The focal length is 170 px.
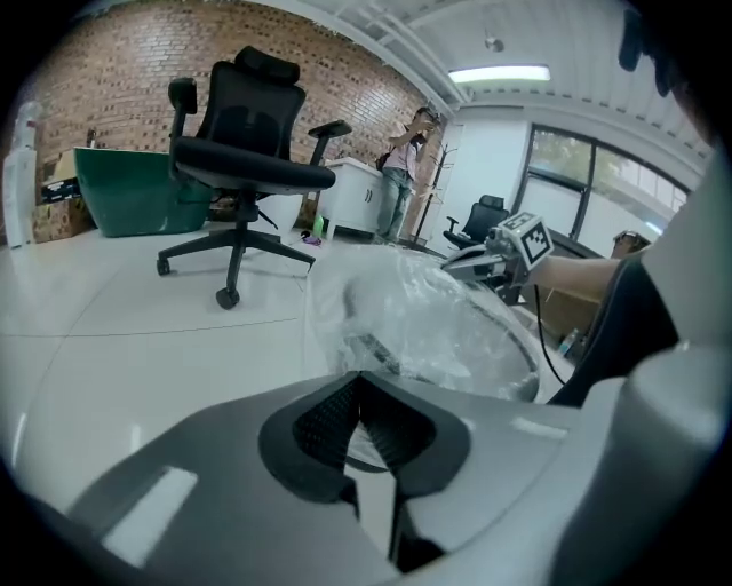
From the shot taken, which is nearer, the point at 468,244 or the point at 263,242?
the point at 263,242

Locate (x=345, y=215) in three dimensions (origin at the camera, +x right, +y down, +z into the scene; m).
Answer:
(-0.146, -0.757, 1.650)

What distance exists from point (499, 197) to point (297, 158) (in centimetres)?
246.7

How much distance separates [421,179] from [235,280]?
2939 mm

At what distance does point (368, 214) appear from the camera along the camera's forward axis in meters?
1.772

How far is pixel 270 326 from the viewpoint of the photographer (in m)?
0.450

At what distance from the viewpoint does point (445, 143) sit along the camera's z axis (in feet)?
7.213

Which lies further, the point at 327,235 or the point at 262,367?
the point at 327,235

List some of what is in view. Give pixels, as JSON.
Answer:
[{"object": "bag", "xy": [440, 326]}]

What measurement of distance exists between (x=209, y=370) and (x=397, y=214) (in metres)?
1.892

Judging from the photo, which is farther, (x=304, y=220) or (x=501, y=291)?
(x=304, y=220)

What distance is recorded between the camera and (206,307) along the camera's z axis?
0.419 metres

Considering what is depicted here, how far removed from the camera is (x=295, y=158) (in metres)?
1.466

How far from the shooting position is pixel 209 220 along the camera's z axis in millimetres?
1288

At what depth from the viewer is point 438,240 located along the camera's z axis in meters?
2.586

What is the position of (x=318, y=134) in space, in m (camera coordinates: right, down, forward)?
(-0.186, -0.694, 0.599)

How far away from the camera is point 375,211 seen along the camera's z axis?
178.9 centimetres

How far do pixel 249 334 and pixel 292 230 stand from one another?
151.3 cm
